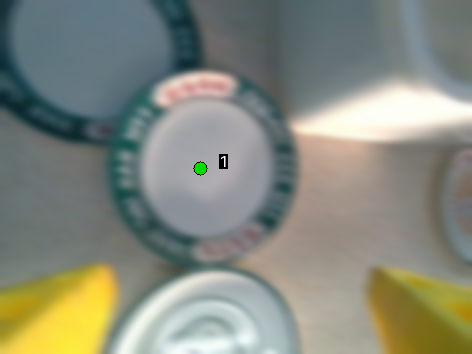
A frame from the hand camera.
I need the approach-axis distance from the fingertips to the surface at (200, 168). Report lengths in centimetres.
About 18.7 centimeters.
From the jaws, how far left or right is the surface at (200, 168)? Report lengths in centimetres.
Left: 3.9 centimeters.
